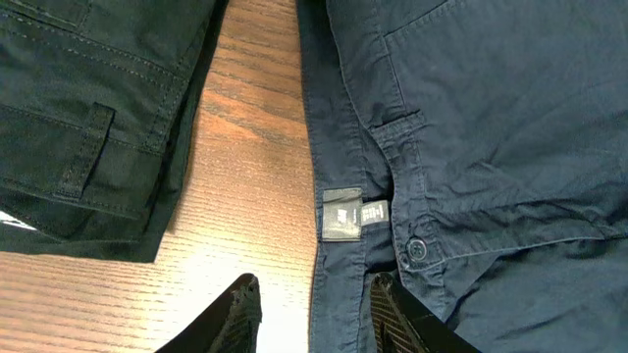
Sideways distance, fingertips to the dark button at (x=417, y=249)?
About 76 millimeters right, I think.
Move the jaws to point at the navy garment at (x=465, y=91): how far each way?
That's 123 millimeters right and 20 millimeters up.
How much more forward travel do the fingers need to be level with the black garment at (x=105, y=59)?
The black garment at (x=105, y=59) is 110 millimeters ahead.
